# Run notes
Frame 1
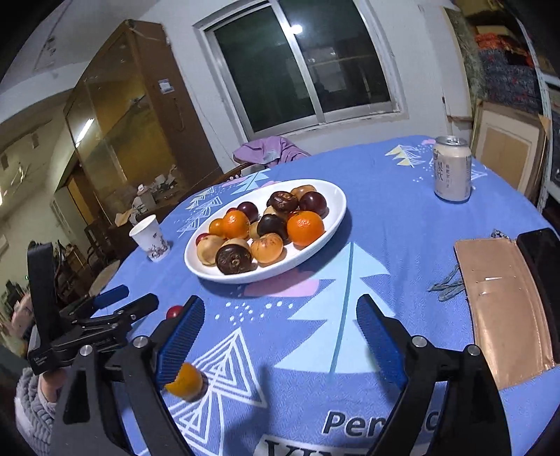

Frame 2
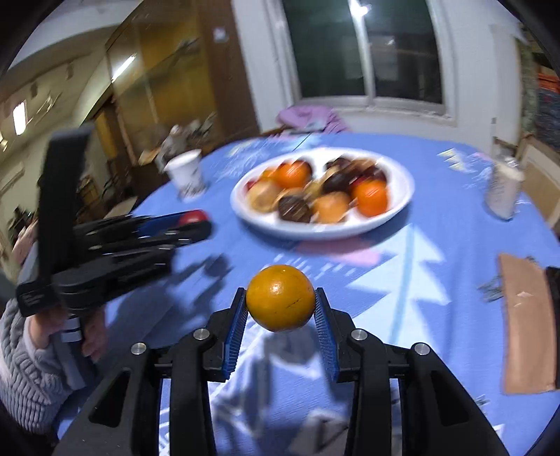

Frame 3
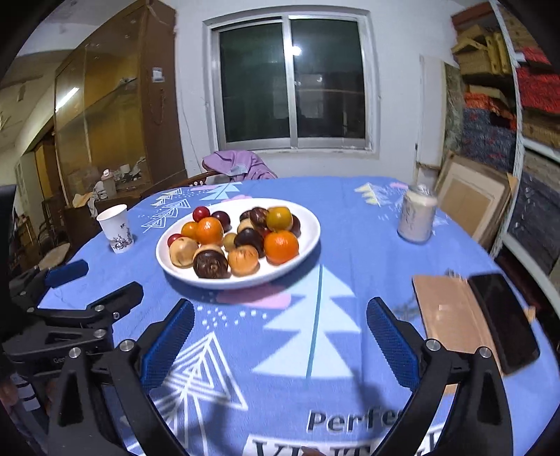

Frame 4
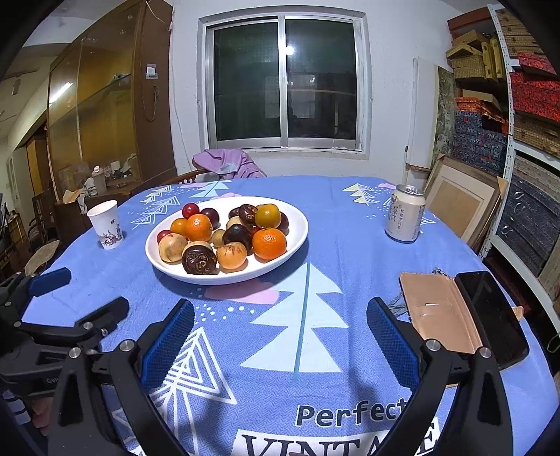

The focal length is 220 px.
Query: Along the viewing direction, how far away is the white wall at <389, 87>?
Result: 1036 mm
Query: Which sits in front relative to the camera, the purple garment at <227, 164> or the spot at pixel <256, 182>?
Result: The spot at pixel <256, 182>
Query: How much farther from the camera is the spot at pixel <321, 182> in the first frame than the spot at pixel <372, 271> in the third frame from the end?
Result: 154 mm
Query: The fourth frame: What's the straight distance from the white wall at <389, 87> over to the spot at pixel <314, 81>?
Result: 521 mm
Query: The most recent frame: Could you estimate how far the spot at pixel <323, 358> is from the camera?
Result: 173 mm
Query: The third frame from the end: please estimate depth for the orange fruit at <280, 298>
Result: 101 mm
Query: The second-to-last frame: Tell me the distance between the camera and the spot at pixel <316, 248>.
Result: 331 mm
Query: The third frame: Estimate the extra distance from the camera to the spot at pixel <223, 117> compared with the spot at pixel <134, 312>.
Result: 1157 mm
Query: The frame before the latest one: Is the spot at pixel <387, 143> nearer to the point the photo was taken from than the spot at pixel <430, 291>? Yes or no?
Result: No
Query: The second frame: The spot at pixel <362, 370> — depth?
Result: 57 mm
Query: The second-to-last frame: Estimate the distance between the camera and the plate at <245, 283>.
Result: 228 mm
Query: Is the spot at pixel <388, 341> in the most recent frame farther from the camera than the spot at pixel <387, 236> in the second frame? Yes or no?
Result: No
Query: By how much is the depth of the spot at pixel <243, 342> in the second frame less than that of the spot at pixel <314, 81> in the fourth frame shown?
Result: 1019 mm
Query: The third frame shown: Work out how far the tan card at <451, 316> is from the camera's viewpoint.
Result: 178 mm
